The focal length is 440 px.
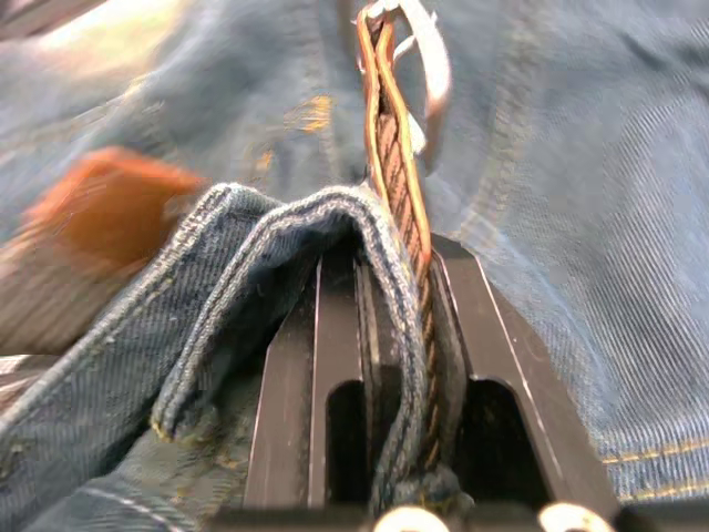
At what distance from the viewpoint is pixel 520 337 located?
0.062 metres

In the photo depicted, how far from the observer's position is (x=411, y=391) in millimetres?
61

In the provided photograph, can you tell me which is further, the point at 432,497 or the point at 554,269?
the point at 554,269

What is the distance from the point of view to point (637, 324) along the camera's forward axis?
0.095 meters

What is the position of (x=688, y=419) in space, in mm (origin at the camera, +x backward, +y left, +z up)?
(-83, -65, -30)

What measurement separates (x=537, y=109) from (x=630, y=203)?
47 mm

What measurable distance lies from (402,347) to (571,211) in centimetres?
8.0

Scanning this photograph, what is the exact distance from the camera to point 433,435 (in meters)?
0.063

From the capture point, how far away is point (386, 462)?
0.200 feet

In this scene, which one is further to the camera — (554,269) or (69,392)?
(554,269)

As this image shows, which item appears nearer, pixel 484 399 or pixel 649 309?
pixel 484 399

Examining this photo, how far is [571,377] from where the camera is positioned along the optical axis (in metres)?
0.092

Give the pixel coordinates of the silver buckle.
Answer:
(430, 61)

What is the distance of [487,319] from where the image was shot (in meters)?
0.063

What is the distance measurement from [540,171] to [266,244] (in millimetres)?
94

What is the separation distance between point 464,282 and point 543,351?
15 mm

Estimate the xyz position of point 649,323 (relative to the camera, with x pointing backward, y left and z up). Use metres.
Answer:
(-0.094, -0.065, -0.013)

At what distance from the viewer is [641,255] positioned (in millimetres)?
100
